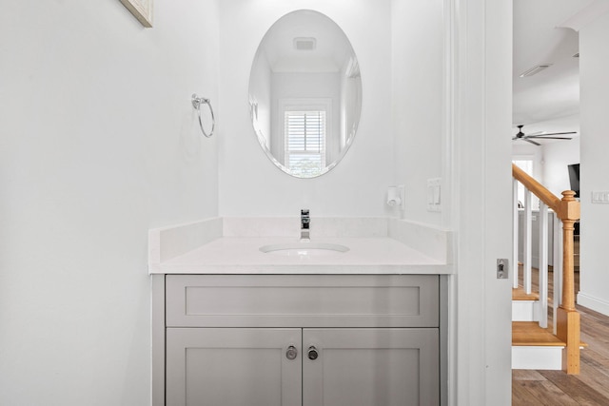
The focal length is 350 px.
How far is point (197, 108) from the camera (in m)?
1.426
